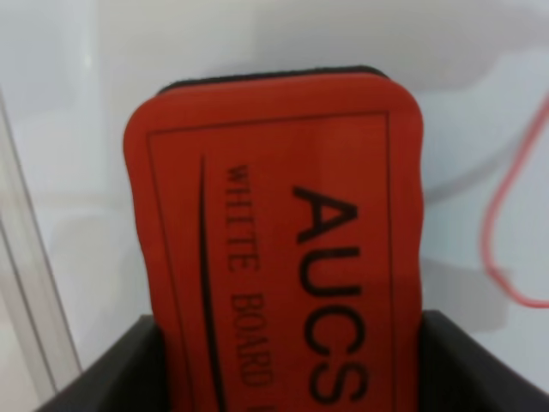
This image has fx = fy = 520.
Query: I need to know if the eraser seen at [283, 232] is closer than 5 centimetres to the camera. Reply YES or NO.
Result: NO
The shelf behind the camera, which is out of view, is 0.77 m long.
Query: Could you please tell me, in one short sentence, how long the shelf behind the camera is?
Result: The shelf behind the camera is 0.77 m long.
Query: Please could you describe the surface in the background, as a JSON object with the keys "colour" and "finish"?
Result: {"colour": "white", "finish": "smooth and slightly shiny"}
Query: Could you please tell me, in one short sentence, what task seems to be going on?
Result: The gripper seems to be grasping or handling a red block-shaped item on a white surface.
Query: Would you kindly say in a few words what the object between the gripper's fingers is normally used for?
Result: Wiping a whiteboard clean
